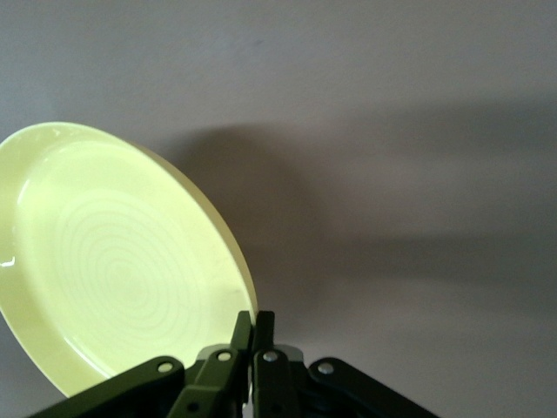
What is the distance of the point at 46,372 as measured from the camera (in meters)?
0.204

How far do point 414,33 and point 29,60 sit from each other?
0.929 ft

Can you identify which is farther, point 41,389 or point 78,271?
point 41,389

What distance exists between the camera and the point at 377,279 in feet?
0.829

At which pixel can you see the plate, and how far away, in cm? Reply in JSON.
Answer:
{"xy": [123, 261], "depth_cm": 18.4}

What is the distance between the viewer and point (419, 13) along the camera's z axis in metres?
0.190

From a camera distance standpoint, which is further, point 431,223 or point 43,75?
point 43,75

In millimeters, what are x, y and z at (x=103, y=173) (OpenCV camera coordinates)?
(-87, -18, 165)

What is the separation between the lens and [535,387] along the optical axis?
9.90 inches

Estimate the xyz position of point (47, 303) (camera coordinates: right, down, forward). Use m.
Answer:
(-0.145, 0.058, 0.207)

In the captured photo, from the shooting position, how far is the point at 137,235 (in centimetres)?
17.4

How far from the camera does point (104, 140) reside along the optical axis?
0.154 metres

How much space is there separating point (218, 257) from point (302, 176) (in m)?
0.101

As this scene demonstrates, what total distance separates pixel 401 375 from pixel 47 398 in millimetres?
392

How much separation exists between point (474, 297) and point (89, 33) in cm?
33.7

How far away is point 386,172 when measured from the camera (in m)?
0.224

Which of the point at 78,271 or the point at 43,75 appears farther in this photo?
the point at 43,75

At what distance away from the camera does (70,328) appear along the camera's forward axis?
21.1 cm
